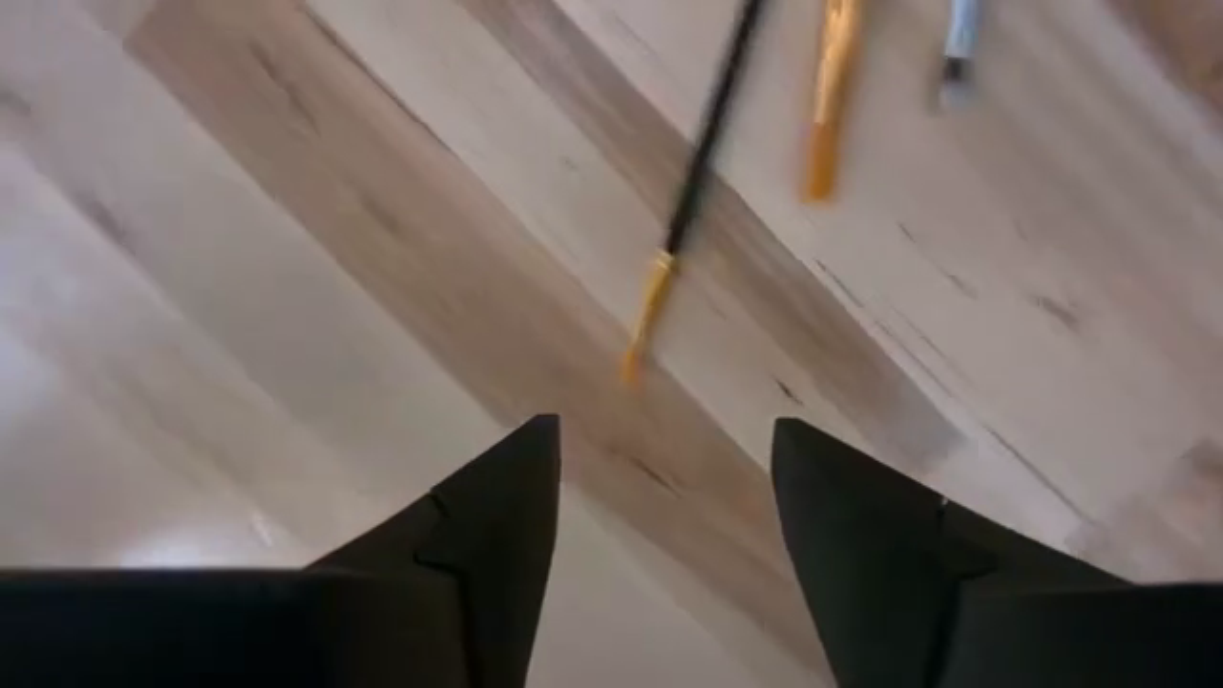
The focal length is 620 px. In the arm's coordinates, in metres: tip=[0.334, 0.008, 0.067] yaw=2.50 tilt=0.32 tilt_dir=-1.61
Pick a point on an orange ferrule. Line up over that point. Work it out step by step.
Orange ferrule: pixel (656, 293)
Going straight down, the gripper lands at: (694, 403)
Offset right in the picture ≈ -0.009 m
Offset up in the picture ≈ 0.029 m
Picture right, in the arm's axes = (cos(yaw), sin(yaw)) = (cos(2.50), sin(2.50)) = (-0.801, 0.598)
Picture up, in the arm's axes = (-sin(yaw), cos(yaw)) = (-0.598, -0.801)
Move = offset right × picture right + offset up × picture up = -0.009 × (-0.801, 0.598) + 0.029 × (-0.598, -0.801) = (-0.010, -0.029) m
New position = tip + move = (0.334, 0.008) + (-0.010, -0.029) = (0.324, -0.021) m
Distance to move = √((-0.010)² + (-0.029)²) = 0.031 m
Lined up before the move (within 0.02 m)? 0.031 ≥ 0.02, so no
